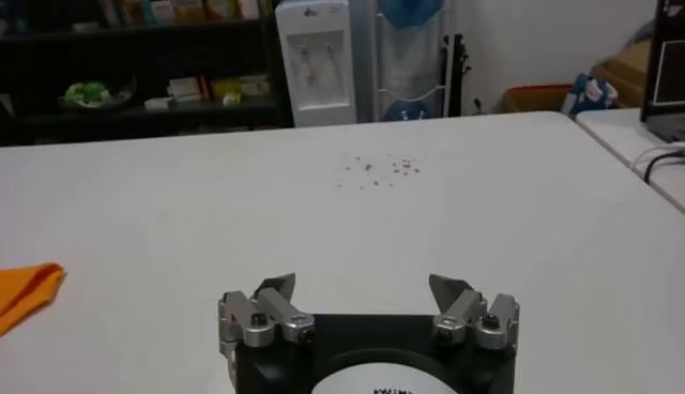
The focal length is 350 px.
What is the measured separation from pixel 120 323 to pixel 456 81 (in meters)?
1.838

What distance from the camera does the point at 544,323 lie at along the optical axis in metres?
0.285

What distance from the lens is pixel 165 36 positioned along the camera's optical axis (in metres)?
1.803

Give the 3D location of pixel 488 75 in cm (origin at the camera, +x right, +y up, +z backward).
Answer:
(77.4, 66.9, -190.0)

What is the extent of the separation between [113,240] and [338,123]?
4.404 feet

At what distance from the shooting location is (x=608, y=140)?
503mm

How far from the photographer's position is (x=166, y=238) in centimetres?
41.5

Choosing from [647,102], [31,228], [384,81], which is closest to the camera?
[31,228]

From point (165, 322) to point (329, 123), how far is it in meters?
1.440

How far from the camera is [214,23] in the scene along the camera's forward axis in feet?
5.048

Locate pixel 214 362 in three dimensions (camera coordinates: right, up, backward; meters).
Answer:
(-0.107, -0.133, -0.282)

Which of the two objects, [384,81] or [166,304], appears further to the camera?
[384,81]

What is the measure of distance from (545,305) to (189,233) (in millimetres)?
381

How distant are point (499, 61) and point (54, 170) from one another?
1949 mm

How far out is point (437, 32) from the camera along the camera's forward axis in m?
1.787

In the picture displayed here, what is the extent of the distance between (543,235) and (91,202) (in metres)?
0.585

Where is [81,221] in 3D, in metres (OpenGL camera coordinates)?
(-0.350, -0.030, -0.459)

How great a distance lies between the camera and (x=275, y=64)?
168.2 cm

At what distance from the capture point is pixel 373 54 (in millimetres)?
1687

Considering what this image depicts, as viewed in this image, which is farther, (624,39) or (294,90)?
(624,39)

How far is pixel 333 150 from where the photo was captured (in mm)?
558

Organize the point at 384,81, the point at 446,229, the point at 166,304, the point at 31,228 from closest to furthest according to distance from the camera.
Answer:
the point at 166,304
the point at 446,229
the point at 31,228
the point at 384,81

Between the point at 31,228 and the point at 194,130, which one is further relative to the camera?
the point at 194,130
